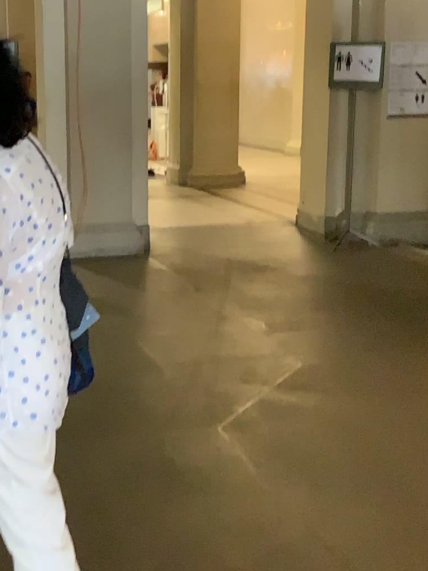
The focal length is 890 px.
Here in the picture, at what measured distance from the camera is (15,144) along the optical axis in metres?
1.81

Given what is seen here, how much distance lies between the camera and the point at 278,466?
3530 mm

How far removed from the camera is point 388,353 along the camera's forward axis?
492cm

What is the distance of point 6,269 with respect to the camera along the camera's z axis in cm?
179

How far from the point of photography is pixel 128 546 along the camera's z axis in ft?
9.61

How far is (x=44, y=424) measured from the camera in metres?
1.95

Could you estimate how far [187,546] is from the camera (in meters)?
2.93

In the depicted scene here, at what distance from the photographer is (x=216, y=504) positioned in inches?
127

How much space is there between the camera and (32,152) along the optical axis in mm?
1857
